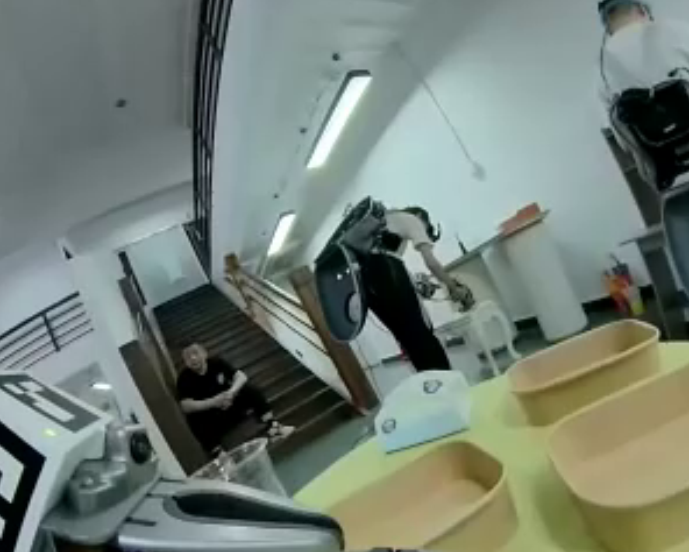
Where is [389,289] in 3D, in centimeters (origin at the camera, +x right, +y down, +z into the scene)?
(20.9, 6.1, 165.0)

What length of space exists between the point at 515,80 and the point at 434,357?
183.2cm

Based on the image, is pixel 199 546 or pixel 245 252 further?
pixel 245 252

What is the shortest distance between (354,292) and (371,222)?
33.4 centimetres

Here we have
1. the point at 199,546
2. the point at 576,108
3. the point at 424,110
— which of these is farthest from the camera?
the point at 424,110

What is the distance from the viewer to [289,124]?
322.0 centimetres

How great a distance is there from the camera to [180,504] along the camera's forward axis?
15.4cm

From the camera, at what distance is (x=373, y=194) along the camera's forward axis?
3.658 meters

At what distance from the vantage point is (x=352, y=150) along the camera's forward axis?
3.712 meters

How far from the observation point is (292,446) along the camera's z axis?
2486 mm

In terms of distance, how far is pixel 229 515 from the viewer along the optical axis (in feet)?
0.532

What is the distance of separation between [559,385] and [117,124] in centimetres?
671.8

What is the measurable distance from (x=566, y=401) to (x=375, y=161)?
3443 millimetres

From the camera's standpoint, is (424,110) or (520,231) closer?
(520,231)

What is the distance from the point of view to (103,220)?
20.278 feet

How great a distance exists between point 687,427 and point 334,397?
9.419 feet

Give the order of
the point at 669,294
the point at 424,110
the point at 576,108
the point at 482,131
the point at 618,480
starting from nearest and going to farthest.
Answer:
the point at 618,480 → the point at 669,294 → the point at 576,108 → the point at 482,131 → the point at 424,110

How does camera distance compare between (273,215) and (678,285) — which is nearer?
(678,285)

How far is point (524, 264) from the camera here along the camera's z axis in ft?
6.196

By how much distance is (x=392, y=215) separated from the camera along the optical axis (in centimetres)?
176.8

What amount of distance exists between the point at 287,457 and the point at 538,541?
102.48 inches

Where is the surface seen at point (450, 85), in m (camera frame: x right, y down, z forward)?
(0.722, -1.432, 2.509)

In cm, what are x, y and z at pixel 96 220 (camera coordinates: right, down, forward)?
(-450.2, -121.9, 612.4)
